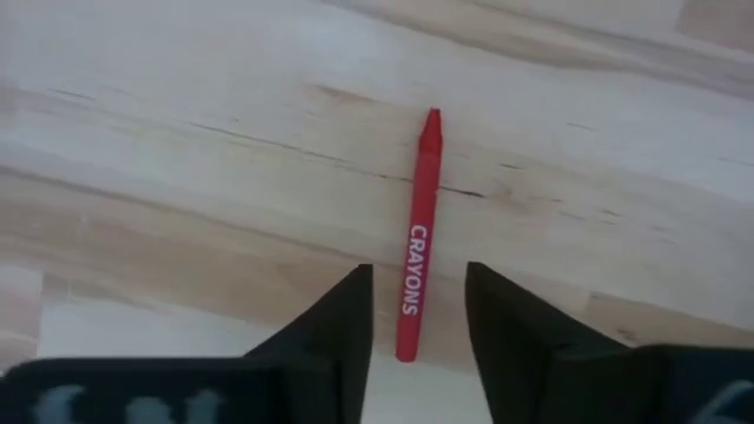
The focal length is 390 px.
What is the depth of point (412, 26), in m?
0.123
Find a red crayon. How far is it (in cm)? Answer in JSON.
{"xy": [417, 237], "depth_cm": 13.1}
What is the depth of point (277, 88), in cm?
12.8
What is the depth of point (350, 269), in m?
0.139
